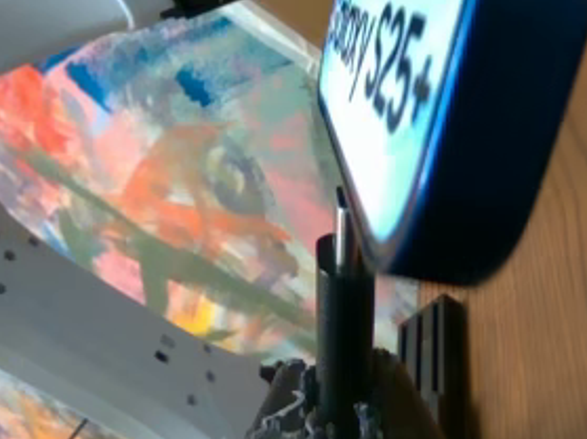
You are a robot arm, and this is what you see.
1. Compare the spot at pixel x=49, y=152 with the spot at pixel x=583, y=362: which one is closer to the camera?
The spot at pixel x=583, y=362.
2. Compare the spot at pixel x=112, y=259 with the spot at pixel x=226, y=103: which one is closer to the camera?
The spot at pixel x=226, y=103.
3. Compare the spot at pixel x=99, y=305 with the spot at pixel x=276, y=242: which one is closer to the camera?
The spot at pixel x=99, y=305.
